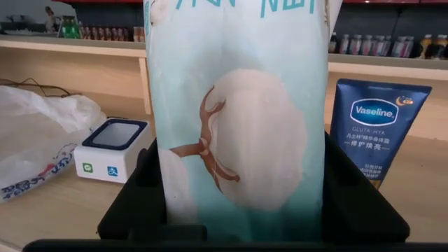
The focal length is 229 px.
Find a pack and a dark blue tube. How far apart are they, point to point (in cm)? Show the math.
Pack: at (238, 126), depth ~ 7.7 cm
Dark blue tube: at (375, 133), depth ~ 26.9 cm
Gap in the image plane ~ 17.6 cm
Depth gap = 26.9 - 7.7 = 19.2 cm
Straight-line distance = sqrt(gap in the image plane**2 + depth gap**2) = sqrt(17.6**2 + 19.2**2) = 26.0 cm
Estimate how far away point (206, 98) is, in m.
0.078
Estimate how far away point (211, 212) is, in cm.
7.6
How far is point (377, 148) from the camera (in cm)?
27.3
